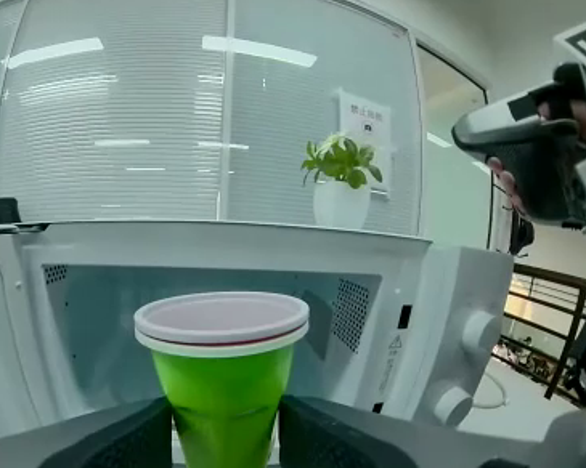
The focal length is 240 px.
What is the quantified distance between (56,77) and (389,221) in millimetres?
1824

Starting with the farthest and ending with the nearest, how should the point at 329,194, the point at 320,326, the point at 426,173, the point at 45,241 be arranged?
the point at 426,173, the point at 329,194, the point at 320,326, the point at 45,241

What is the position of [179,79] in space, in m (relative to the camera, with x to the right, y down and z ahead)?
(-0.458, -0.719, 0.948)

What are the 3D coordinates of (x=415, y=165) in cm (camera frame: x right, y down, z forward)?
(72.0, -40.8, 144.8)

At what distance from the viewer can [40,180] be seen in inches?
28.13

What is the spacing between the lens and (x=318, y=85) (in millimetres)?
1200

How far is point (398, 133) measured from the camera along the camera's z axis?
4.581 ft

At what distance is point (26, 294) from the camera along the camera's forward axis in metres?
0.113

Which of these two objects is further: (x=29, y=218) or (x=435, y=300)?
(x=29, y=218)

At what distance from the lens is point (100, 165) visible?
828 mm

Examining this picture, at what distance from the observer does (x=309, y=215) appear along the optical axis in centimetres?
119.3

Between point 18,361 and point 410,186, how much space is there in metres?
1.654

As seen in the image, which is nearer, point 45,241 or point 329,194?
point 45,241

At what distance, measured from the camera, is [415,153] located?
1.447 m

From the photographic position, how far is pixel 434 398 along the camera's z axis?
0.636 feet

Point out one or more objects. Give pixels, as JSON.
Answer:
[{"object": "green cup", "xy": [220, 379]}]

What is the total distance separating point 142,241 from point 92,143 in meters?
1.079

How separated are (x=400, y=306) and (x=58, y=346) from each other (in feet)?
1.023
